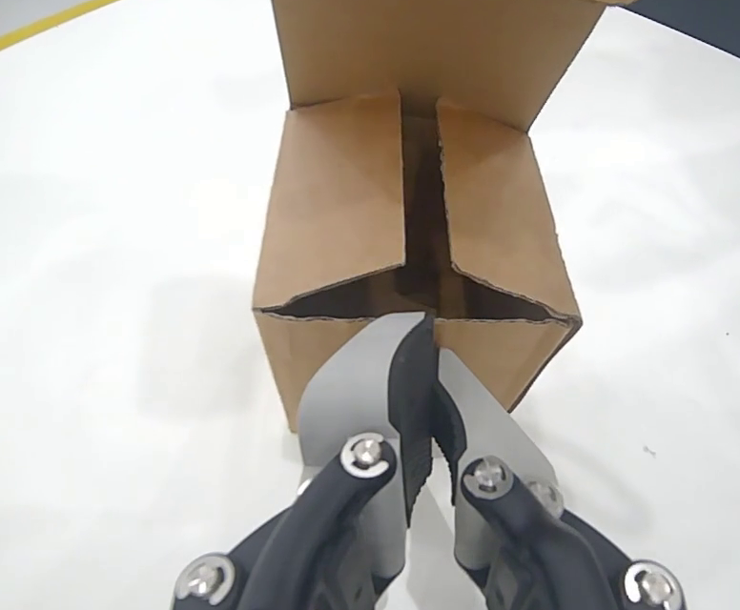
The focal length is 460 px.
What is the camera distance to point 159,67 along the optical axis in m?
0.337

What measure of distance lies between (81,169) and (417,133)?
20.4cm

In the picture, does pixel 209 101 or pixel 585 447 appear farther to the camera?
pixel 209 101

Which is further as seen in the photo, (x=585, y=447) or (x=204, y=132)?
(x=204, y=132)

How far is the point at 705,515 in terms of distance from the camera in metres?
0.159

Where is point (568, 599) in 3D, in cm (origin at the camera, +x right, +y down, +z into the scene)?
(2.9, 4.4, 6.0)

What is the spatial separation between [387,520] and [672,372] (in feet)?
0.616

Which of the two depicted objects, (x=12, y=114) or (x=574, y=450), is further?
(x=12, y=114)

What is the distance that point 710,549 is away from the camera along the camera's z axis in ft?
0.492

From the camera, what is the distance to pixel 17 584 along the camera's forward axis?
0.144m

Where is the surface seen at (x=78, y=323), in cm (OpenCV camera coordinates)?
(-12.5, 0.8, 20.8)

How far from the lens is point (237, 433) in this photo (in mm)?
179

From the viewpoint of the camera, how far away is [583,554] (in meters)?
0.065

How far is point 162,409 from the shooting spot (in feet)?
0.605

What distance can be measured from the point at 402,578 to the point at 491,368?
8.0 centimetres

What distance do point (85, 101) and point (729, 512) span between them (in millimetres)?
411

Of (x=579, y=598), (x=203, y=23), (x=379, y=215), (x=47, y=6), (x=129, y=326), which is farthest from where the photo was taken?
(x=47, y=6)

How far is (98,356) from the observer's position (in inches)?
7.79

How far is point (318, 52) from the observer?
0.450 feet

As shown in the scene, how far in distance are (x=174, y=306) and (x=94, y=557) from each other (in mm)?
105

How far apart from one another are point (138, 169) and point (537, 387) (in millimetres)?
242

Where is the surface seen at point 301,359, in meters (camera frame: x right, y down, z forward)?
(-0.018, 0.015, 0.127)

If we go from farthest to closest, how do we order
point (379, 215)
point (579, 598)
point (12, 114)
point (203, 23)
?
point (203, 23)
point (12, 114)
point (379, 215)
point (579, 598)
